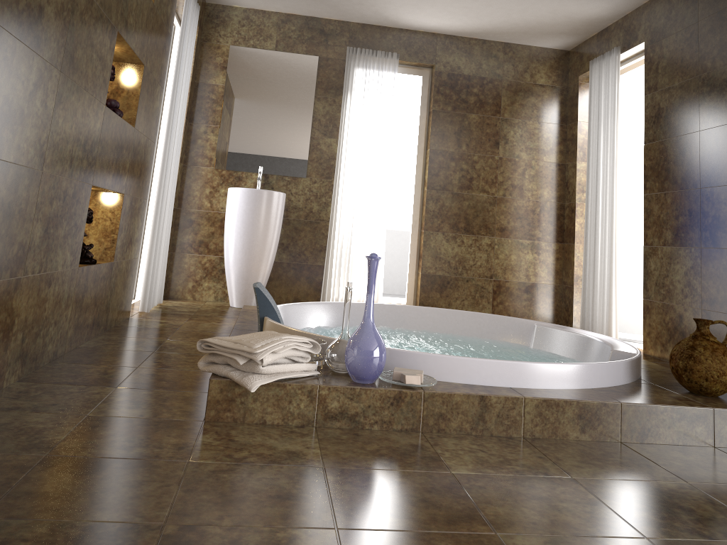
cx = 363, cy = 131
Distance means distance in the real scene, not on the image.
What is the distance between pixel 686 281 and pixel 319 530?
329 centimetres

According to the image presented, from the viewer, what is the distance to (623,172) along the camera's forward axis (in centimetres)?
524

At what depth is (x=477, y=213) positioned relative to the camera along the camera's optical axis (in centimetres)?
536

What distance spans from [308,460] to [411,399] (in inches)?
17.8

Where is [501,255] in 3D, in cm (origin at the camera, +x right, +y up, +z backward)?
(120, -108, -533)

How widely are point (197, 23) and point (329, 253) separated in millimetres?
2120

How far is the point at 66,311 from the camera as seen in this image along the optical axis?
2534 millimetres

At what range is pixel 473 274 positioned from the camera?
5.26 metres

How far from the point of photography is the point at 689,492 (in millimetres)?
1605

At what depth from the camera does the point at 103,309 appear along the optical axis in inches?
122

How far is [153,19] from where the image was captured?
137 inches

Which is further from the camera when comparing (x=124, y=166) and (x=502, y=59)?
(x=502, y=59)

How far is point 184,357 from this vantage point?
8.93 ft

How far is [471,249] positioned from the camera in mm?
5299

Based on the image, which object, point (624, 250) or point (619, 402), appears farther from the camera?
point (624, 250)

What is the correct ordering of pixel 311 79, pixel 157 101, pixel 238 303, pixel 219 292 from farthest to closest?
pixel 311 79
pixel 219 292
pixel 238 303
pixel 157 101

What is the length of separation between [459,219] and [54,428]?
4.03m

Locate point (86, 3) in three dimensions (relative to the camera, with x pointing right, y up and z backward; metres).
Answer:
(-1.07, 0.49, -2.37)

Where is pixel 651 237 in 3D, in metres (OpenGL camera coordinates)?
(1.96, -0.72, -4.17)

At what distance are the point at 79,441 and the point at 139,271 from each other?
3.25m

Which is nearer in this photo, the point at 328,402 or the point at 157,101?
the point at 328,402

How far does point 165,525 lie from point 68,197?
154 centimetres

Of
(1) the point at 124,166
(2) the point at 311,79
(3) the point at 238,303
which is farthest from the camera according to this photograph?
(2) the point at 311,79
